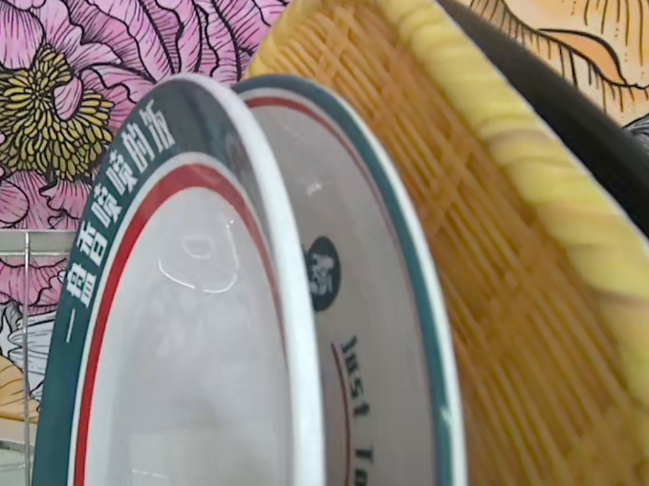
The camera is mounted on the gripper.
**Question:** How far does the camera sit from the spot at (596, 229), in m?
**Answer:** ~0.112 metres

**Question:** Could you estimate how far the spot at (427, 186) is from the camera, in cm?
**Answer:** ~15.2 centimetres

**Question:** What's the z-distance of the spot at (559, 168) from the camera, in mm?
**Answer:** ~121 millimetres

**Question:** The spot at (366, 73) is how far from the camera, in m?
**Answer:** ~0.174 metres

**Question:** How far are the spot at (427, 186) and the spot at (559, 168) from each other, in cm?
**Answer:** ~3.6 centimetres

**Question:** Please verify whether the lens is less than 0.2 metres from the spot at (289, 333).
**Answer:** yes

